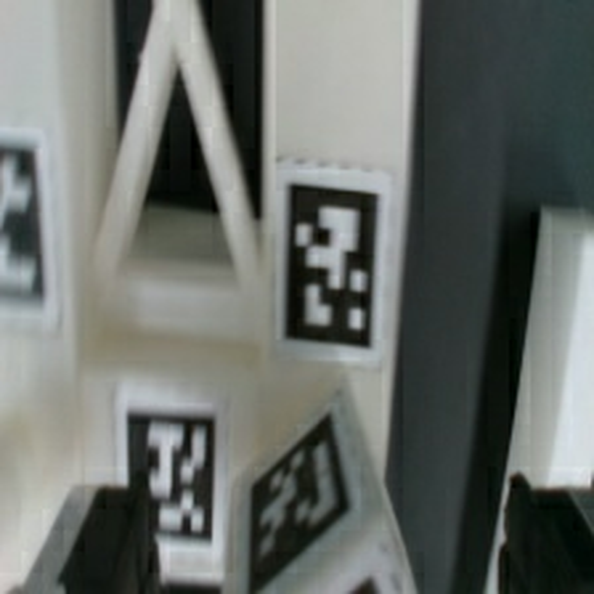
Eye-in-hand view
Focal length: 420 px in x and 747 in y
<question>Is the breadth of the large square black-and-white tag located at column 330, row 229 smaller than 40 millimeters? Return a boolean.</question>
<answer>true</answer>
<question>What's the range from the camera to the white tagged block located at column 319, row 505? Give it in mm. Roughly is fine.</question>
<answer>About 75 millimeters.</answer>
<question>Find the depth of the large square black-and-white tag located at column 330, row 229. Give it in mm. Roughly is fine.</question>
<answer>Looks like 91 millimeters.</answer>
